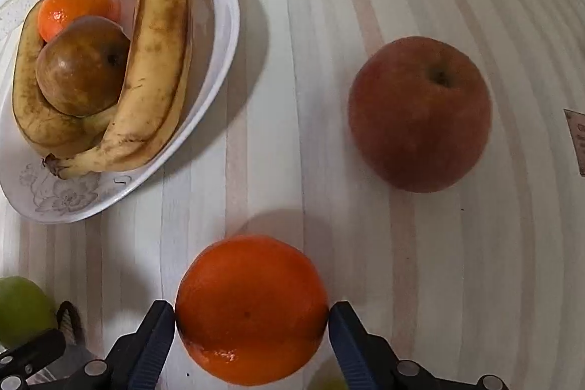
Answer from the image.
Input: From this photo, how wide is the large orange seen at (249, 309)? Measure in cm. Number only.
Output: 6
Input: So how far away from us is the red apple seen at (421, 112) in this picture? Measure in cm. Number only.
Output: 9
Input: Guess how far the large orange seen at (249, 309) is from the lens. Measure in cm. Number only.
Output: 10
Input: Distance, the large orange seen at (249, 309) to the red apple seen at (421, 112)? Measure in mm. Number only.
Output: 91
